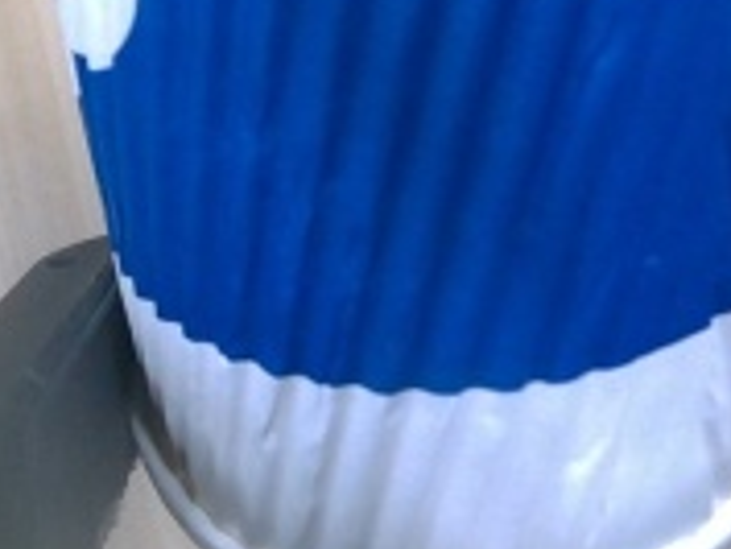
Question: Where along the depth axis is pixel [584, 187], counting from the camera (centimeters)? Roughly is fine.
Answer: Around 5 cm.

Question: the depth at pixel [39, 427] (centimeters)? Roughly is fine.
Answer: Around 7 cm.

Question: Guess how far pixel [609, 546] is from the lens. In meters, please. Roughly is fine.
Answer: Around 0.07 m.

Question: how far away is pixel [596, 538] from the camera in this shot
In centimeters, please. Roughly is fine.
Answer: Around 7 cm.

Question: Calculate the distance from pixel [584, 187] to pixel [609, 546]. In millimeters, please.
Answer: Around 30 mm.

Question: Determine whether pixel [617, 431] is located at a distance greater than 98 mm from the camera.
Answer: Nope.

